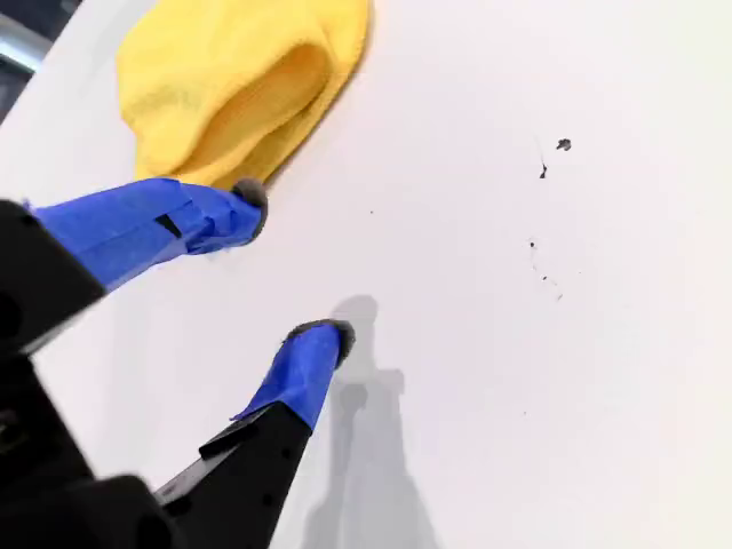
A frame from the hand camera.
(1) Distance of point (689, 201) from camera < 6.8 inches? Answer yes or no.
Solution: Yes.
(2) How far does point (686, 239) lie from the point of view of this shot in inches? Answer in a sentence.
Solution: The scene depth at point (686, 239) is 5.0 inches.
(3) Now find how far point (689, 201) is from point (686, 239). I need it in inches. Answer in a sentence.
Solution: In the real scene, point (686, 239) and point (689, 201) are separated by 0.4 inches, point to point.
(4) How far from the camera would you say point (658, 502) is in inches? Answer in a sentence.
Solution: The camera's distance to point (658, 502) comes out to 4.5 inches.
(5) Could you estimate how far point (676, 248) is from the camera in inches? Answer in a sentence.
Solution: In this image, the depth of point (676, 248) is roughly 5.1 inches.
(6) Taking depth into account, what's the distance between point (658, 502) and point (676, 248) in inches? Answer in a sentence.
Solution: From point (658, 502) to point (676, 248) it is 2.4 inches.
